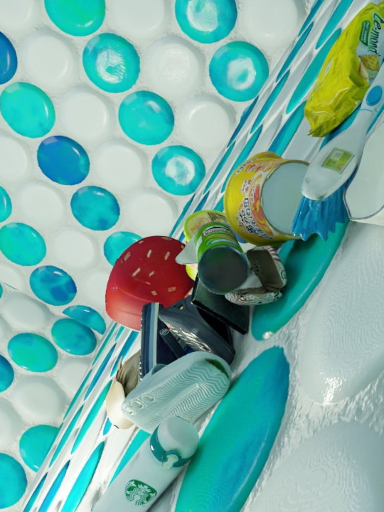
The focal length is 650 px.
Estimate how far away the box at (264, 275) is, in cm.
93.8
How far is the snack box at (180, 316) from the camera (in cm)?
132.1
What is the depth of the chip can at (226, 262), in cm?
96.7
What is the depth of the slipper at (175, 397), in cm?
96.0
